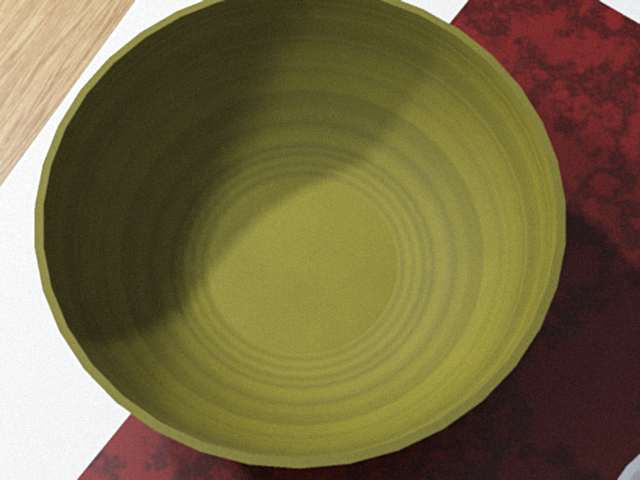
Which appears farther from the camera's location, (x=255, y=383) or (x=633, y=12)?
(x=633, y=12)

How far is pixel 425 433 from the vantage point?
0.356 m

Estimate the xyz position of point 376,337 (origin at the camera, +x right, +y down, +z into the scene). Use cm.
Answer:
(2.0, 3.5, 42.3)

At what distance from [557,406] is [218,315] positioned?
0.415ft

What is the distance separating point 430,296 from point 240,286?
0.230 feet

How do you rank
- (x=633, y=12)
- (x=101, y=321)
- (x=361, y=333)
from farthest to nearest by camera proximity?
1. (x=633, y=12)
2. (x=361, y=333)
3. (x=101, y=321)

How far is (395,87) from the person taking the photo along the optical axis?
0.439 metres

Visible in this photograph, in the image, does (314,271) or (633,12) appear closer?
(314,271)

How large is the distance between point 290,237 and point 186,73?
0.072 meters

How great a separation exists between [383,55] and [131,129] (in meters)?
0.097

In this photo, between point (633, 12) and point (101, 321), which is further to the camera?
point (633, 12)

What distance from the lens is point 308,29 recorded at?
434 millimetres

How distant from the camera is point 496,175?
0.420 meters

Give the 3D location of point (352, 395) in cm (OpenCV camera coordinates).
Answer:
(1.1, 5.4, 40.8)

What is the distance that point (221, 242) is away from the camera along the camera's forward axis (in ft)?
1.439

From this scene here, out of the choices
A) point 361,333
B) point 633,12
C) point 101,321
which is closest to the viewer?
point 101,321

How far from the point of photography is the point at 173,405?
0.387 metres

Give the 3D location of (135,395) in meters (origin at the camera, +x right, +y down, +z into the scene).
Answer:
(-0.059, 0.050, 0.377)

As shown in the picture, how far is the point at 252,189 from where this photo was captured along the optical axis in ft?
1.466

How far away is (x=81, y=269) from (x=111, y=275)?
0.014 m

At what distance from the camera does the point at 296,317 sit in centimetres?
42.7

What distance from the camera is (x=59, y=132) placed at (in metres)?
0.397
